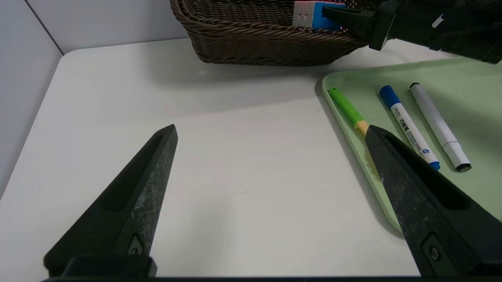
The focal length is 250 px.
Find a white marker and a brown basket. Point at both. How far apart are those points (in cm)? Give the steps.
White marker: at (448, 142), depth ~ 31.6 cm
Brown basket: at (243, 33), depth ~ 30.7 cm
Gap across the image ~ 29.1 cm
Depth gap = 31.6 - 30.7 = 0.9 cm
Total distance = sqrt(gap across the image**2 + depth gap**2) = sqrt(29.1**2 + 0.9**2) = 29.1 cm
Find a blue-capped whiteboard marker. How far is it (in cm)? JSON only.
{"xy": [391, 100], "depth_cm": 36.4}
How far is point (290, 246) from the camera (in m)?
0.265
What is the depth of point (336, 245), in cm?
26.5
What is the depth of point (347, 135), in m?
0.336
